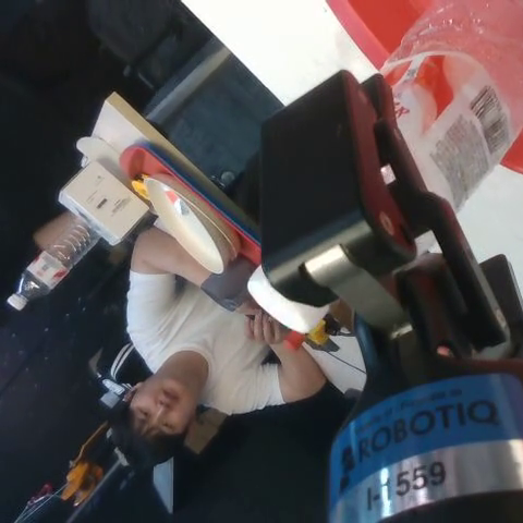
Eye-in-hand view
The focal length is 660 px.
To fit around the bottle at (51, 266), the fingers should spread 7cm.
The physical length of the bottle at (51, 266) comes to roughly 22cm.
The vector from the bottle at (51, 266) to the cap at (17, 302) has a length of 10cm.
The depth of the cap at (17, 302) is 136cm.
